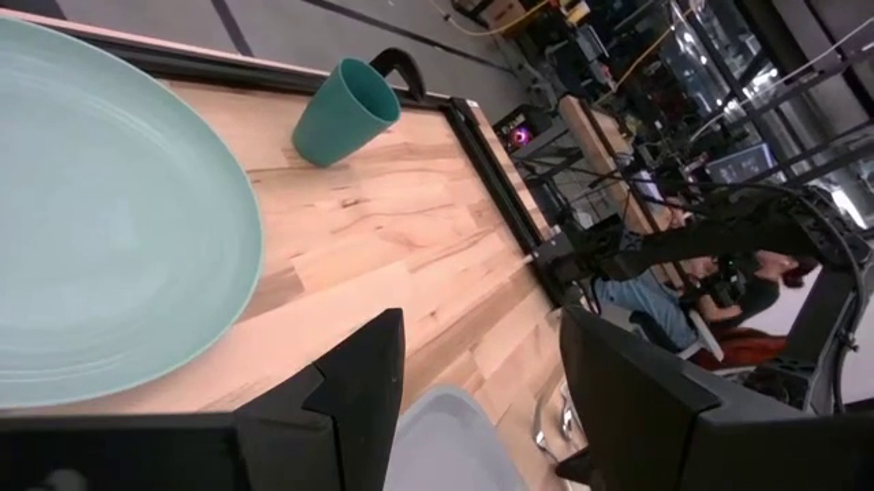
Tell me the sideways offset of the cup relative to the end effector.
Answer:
left 0.108 metres
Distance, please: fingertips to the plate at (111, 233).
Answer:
roughly 0.311 metres
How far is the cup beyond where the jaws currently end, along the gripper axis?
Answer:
roughly 0.351 metres
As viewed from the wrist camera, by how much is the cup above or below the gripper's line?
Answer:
up 0.035 metres
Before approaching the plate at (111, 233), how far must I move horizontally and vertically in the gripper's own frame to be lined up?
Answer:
left 0.241 metres, then down 0.038 metres
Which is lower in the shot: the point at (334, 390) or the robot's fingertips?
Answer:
the point at (334, 390)
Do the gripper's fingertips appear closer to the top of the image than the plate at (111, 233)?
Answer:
no
